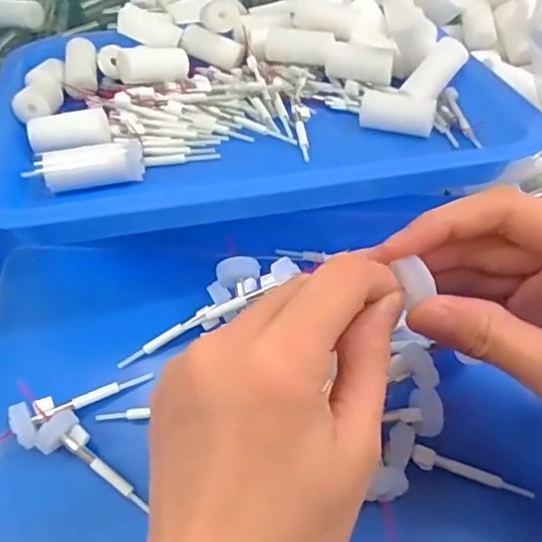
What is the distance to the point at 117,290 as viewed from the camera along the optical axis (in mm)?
330

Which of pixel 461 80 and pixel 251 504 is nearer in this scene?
pixel 251 504

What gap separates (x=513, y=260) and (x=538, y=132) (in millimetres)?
111

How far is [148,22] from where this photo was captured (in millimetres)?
400

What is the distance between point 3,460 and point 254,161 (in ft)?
0.648

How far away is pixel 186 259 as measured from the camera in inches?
12.97

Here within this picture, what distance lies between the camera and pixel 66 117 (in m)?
0.325

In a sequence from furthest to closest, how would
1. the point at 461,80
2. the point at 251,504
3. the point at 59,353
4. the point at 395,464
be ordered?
the point at 461,80, the point at 59,353, the point at 395,464, the point at 251,504

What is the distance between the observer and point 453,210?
20.6 cm

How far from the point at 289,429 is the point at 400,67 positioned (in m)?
0.281

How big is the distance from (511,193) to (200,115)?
202 mm

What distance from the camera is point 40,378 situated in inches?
12.04

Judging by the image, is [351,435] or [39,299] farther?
[39,299]

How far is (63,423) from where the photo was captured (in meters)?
0.275

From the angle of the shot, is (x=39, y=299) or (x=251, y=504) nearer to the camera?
(x=251, y=504)

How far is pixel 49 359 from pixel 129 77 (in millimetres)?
171

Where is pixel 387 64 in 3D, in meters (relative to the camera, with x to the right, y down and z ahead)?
(0.070, -0.124, 0.363)

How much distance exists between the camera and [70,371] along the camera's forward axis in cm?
31.0

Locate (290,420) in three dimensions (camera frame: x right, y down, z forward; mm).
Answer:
(5, 40, 162)

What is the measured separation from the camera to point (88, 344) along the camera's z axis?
0.318 m

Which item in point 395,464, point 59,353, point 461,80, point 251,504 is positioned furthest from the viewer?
point 461,80

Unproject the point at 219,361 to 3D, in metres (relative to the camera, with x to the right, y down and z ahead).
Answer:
(-0.015, 0.025, 0.168)

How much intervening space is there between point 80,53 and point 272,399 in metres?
0.318
